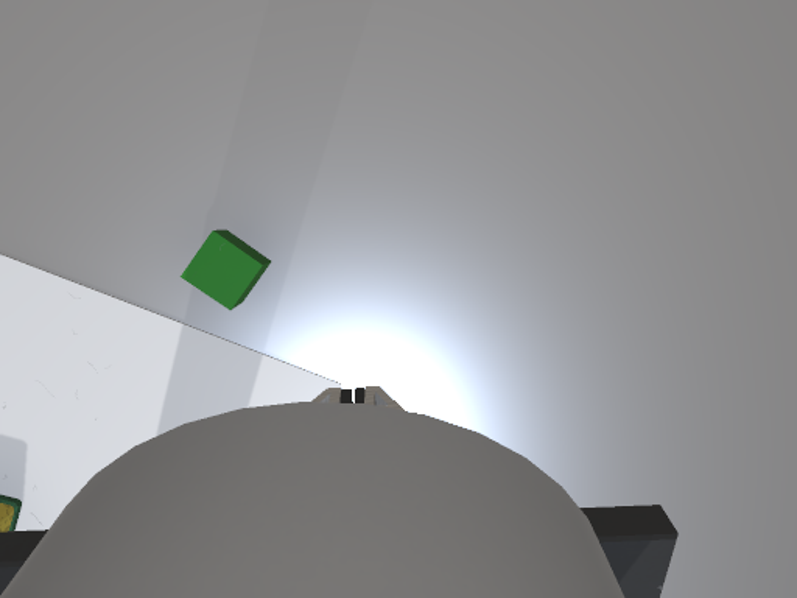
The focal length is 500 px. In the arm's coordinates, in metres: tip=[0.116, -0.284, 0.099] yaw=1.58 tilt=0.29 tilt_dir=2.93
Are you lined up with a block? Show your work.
Block: pixel (226, 268)
Where the gripper would land: (356, 291)
Offset right in the image ≈ -0.068 m
Offset up in the image ≈ 0.020 m
Image right, in the arm's axes = (cos(yaw), sin(yaw)) = (cos(1.58), sin(1.58)) = (-0.009, 1.000)
Image up, in the arm's axes = (-sin(yaw), cos(yaw)) = (-1.000, -0.009)
Move = offset right × image right + offset up × image up = -0.068 × (-0.009, 1.000) + 0.020 × (-1.000, -0.009) = (-0.019, -0.068) m
Target = tip + move = (0.116, -0.284) + (-0.019, -0.068) = (0.097, -0.352) m
Distance to move = √((-0.019)² + (-0.068)²) = 0.071 m
Lined up (within 0.02 m)? 0.071 ≥ 0.02, so no
